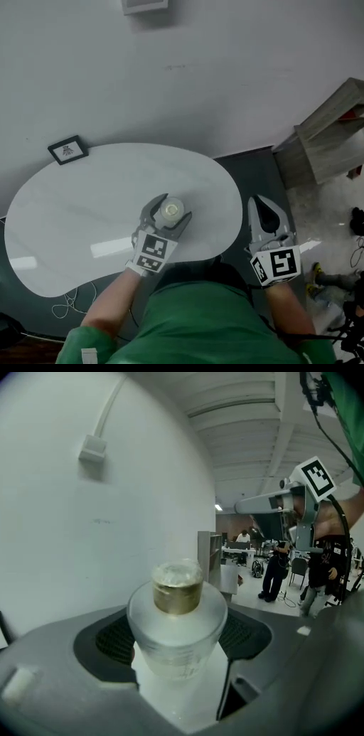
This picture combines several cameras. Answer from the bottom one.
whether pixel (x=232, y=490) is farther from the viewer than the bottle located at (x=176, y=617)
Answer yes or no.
yes
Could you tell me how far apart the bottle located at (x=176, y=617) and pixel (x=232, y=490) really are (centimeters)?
about 467.9cm
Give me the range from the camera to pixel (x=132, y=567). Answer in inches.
about 18.2in
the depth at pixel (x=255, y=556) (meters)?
about 4.799m
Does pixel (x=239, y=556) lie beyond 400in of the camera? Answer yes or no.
no
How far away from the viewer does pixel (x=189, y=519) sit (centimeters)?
about 96.5cm
